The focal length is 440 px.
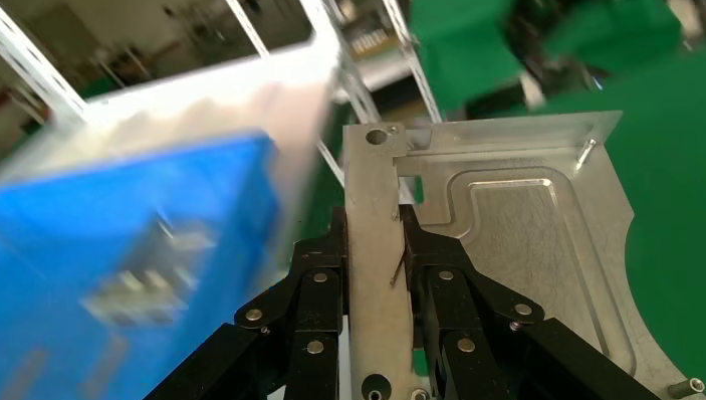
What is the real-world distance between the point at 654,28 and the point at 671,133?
0.745 metres

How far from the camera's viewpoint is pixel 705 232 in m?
0.470

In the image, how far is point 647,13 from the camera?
114.3cm

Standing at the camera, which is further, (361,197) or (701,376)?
(701,376)

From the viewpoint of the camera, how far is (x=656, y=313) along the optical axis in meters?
0.430

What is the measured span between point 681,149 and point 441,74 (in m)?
0.806

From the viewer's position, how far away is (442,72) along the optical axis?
1.290 meters

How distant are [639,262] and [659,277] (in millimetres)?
26

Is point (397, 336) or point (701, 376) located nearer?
point (397, 336)

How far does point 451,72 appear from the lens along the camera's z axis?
1290 mm

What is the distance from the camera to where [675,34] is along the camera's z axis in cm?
112.3

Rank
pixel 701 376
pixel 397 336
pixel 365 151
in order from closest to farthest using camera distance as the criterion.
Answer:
1. pixel 397 336
2. pixel 365 151
3. pixel 701 376

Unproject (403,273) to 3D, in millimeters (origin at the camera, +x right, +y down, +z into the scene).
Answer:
(16, 24, 142)

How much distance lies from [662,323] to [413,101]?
135.7 centimetres

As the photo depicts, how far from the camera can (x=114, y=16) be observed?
4264mm

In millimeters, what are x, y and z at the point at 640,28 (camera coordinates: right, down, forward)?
(746, -445, 1155)

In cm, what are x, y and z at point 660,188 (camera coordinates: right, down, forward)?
(37.1, -1.4, 53.3)

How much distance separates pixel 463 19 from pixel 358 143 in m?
1.174

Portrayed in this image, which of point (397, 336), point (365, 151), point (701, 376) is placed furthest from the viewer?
point (701, 376)

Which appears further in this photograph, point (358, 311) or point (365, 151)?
point (365, 151)

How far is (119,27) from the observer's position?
4.326 metres

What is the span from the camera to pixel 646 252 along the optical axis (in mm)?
480

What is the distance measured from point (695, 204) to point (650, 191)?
0.048 m
